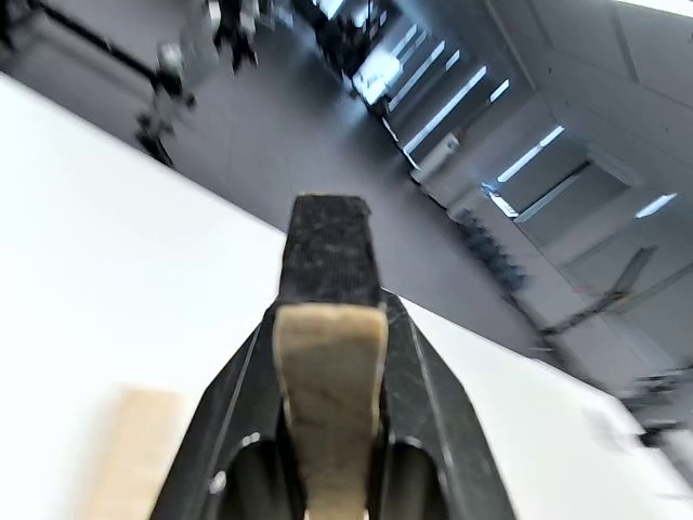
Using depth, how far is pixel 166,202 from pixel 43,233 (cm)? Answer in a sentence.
The actual distance between pixel 166,202 and pixel 43,233 is close to 11.8cm.
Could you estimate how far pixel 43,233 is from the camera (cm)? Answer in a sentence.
The camera is separated from pixel 43,233 by 23.3cm.
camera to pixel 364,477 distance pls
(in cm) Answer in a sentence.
Pixel 364,477 lies at roughly 6.2cm from the camera.
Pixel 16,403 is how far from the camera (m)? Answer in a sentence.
In camera coordinates, pixel 16,403 has a depth of 0.168m.
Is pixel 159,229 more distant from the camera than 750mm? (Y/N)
N
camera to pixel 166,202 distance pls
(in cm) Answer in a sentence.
From the lens, pixel 166,202 is about 33.8cm away.
